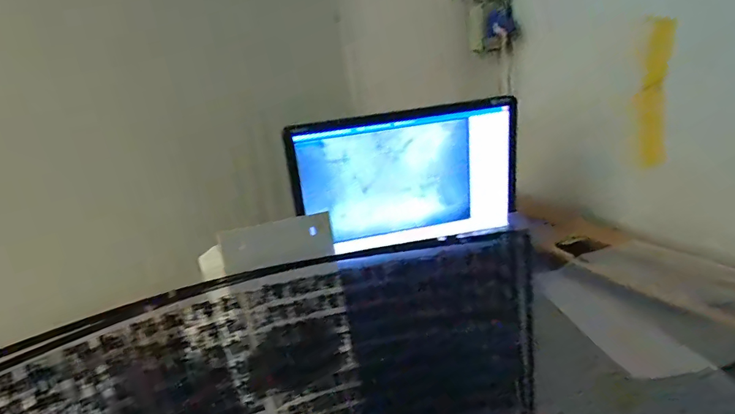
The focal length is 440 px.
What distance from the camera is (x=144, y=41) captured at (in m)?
0.58

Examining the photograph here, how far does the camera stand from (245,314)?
1.015 feet

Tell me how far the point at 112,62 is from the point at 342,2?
68.0 centimetres

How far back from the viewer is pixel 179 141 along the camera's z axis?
1.952ft

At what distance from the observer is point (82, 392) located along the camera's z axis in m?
0.26

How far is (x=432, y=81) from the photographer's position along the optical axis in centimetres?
141.7

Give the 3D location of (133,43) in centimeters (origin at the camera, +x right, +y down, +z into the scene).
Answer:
(-30.2, -21.2, 57.5)

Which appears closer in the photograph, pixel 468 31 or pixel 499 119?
pixel 499 119

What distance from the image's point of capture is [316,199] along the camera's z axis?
33.33 inches

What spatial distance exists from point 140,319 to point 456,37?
1.27 meters

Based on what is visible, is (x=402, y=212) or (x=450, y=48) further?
(x=450, y=48)

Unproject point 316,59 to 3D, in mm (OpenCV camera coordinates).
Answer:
(-137, -401, 1206)

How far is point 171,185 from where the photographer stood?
596mm

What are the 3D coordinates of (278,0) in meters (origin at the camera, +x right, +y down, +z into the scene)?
(-0.241, -0.563, 1.211)

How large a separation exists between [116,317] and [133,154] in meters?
0.37

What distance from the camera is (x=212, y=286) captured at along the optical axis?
0.30 m

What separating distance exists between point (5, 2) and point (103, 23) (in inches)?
3.98

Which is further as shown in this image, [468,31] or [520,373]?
[468,31]

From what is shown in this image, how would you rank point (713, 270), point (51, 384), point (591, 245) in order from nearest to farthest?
point (51, 384), point (713, 270), point (591, 245)

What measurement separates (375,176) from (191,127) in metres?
0.38

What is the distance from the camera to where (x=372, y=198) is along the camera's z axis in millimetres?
883

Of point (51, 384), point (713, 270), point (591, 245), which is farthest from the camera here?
point (591, 245)

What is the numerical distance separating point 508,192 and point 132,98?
0.72 metres
